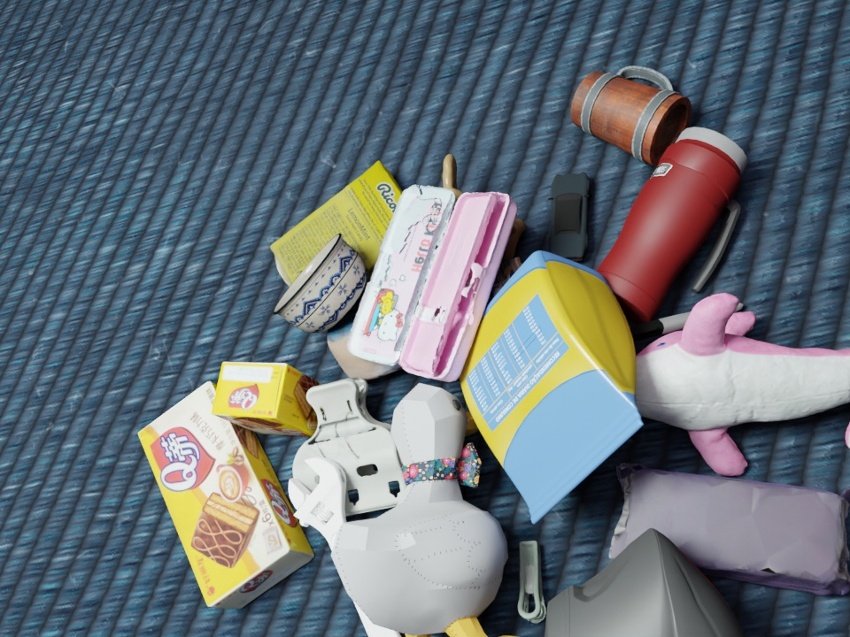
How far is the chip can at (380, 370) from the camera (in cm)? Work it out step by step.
Edge pixels: (326, 342), (521, 265)
Physical span across the view ≈ 23.1 cm
Span in the image = sqrt((521 - 326)^2 + (342 - 265)^2) = 210 px
Focal length ≈ 810 px
Depth = focal length * physical span / span in the image = 810 * 23.1 / 210 = 89.1 cm
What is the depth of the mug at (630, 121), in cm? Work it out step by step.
Edge pixels: (583, 78), (683, 130)
Physical span across the view ≈ 12.7 cm
Span in the image = sqrt((683 - 583)^2 + (130 - 78)^2) = 113 px
Depth = focal length * physical span / span in the image = 810 * 12.7 / 113 = 91.0 cm
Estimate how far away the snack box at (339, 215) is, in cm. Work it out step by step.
Edge pixels: (283, 281), (400, 189)
Physical span across the view ≈ 18.2 cm
Span in the image = sqrt((400 - 283)^2 + (281 - 189)^2) = 149 px
Depth = focal length * physical span / span in the image = 810 * 18.2 / 149 = 98.9 cm
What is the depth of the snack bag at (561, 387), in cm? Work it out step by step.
Edge pixels: (503, 286), (603, 461)
Physical span across the view ≈ 18.9 cm
Span in the image = sqrt((603 - 503)^2 + (461 - 286)^2) = 202 px
Depth = focal length * physical span / span in the image = 810 * 18.9 / 202 = 75.8 cm
